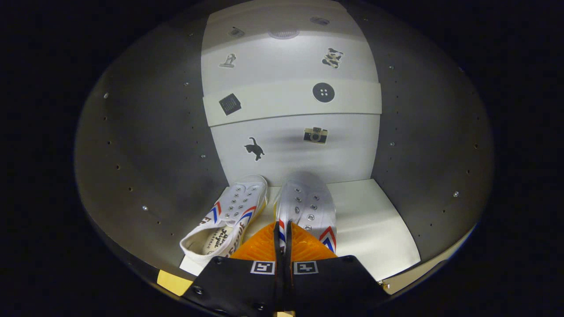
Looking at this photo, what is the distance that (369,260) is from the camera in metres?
0.129

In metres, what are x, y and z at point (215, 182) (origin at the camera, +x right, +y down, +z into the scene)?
(-0.143, 0.041, 0.266)

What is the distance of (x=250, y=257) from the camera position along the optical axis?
7.7 cm

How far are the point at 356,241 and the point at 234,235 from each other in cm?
17.0

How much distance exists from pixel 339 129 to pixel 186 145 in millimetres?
265

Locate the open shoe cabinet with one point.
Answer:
[154, 154]

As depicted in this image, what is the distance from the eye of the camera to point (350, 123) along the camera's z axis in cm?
23.6

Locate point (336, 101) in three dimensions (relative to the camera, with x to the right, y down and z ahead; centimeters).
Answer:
(8.8, -12.5, 21.7)

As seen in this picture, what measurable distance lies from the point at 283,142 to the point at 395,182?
22.5cm

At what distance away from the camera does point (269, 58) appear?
18.2 centimetres

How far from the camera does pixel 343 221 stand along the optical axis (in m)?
0.205

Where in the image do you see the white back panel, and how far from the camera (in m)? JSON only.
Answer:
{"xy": [291, 149], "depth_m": 0.269}

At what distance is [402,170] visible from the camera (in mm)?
183

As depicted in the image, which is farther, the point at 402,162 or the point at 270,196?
the point at 270,196

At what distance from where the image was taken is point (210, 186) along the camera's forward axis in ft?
0.824

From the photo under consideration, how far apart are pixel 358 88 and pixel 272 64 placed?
6.19 inches

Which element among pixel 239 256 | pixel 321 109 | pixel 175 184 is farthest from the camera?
pixel 321 109

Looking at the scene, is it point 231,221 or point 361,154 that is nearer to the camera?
point 231,221

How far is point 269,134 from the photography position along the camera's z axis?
0.835 ft
